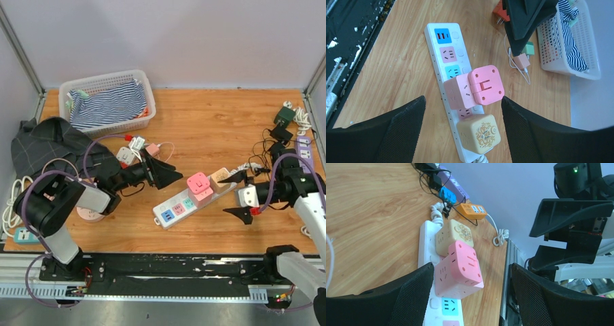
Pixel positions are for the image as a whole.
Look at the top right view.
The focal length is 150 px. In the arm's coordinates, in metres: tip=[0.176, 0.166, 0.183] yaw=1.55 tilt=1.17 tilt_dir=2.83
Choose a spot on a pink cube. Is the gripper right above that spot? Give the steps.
Pink cube: at (473, 86)
Spot straight below the gripper: (417, 105)
Offset right in the image ≈ 0.063 m
Offset up in the image ≈ 0.030 m
Image right, in the arm's axes = (cos(yaw), sin(yaw)) = (cos(1.55), sin(1.55)) = (0.021, 1.000)
Image up, in the arm's axes = (-sin(yaw), cos(yaw)) = (-1.000, 0.021)
Move = offset right × image right + offset up × image up = 0.063 × (0.021, 1.000) + 0.030 × (-1.000, 0.021) = (-0.029, 0.064) m
New position = tip + move = (0.176, 0.166) + (-0.029, 0.064) = (0.147, 0.230) m
Distance to move = √((-0.029)² + 0.064²) = 0.070 m
Lined up (within 0.02 m)? 0.070 ≥ 0.02, so no
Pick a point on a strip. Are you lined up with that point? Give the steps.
Strip: at (443, 47)
Spot straight below the gripper: (417, 105)
Offset right in the image ≈ 0.036 m
Offset up in the image ≈ 0.122 m
Image right, in the arm's axes = (cos(yaw), sin(yaw)) = (cos(1.55), sin(1.55)) = (0.021, 1.000)
Image up, in the arm's axes = (-sin(yaw), cos(yaw)) = (-1.000, 0.021)
Move = offset right × image right + offset up × image up = 0.036 × (0.021, 1.000) + 0.122 × (-1.000, 0.021) = (-0.121, 0.039) m
New position = tip + move = (0.176, 0.166) + (-0.121, 0.039) = (0.055, 0.205) m
Distance to move = √((-0.121)² + 0.039²) = 0.127 m
Lined up (within 0.02 m)? 0.127 ≥ 0.02, so no
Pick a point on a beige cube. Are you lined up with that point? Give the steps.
Beige cube: at (478, 134)
Spot straight below the gripper: (417, 105)
Offset right in the image ≈ 0.082 m
Offset up in the image ≈ -0.048 m
Image right, in the arm's axes = (cos(yaw), sin(yaw)) = (cos(1.55), sin(1.55)) = (0.021, 1.000)
Image up, in the arm's axes = (-sin(yaw), cos(yaw)) = (-1.000, 0.021)
Move = offset right × image right + offset up × image up = 0.082 × (0.021, 1.000) + (-0.048) × (-1.000, 0.021) = (0.050, 0.081) m
New position = tip + move = (0.176, 0.166) + (0.050, 0.081) = (0.226, 0.247) m
Distance to move = √(0.050² + 0.081²) = 0.095 m
Lined up (within 0.02 m)? 0.095 ≥ 0.02, so no
